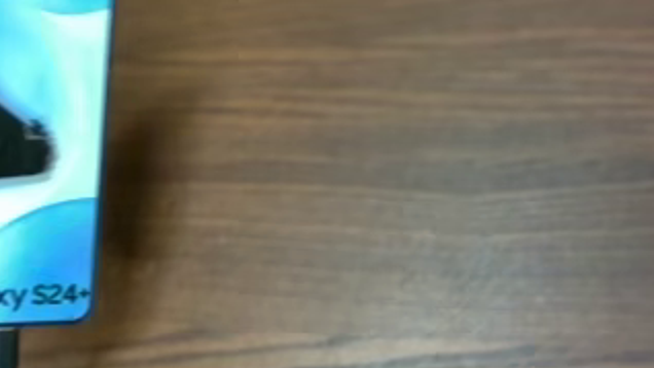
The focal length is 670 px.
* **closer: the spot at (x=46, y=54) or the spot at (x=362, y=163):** The spot at (x=46, y=54)
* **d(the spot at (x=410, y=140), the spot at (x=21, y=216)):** 20 cm
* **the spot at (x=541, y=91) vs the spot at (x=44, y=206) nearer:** The spot at (x=44, y=206)
